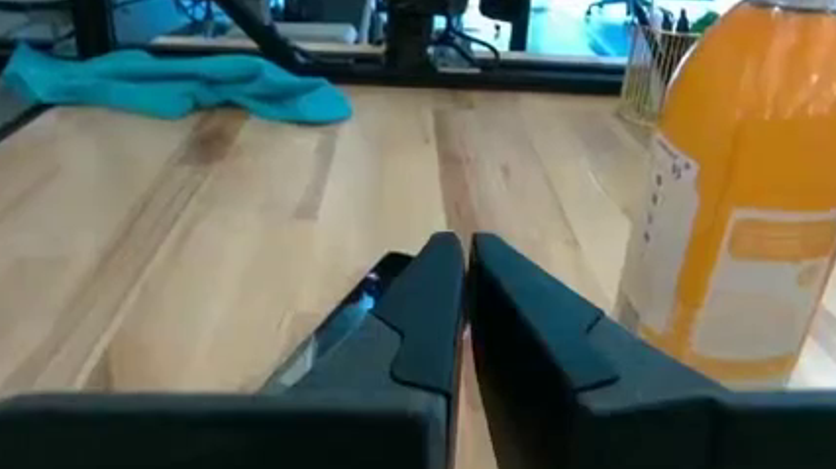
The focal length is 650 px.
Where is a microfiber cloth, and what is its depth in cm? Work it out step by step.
Location: (132, 81)
Endpoints: (4, 76), (343, 94)
Size in the image = √((343 - 4)² + (94 - 76)²) = 339 px
True size ≈ 35.8 cm
Depth = focal length · true size / size in the image = 650 · 35.8 / 339 = 68.6 cm
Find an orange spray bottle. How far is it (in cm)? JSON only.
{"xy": [764, 138], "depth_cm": 24.1}
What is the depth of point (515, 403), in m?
0.08
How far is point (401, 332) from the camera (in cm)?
7.1
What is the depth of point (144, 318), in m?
0.36
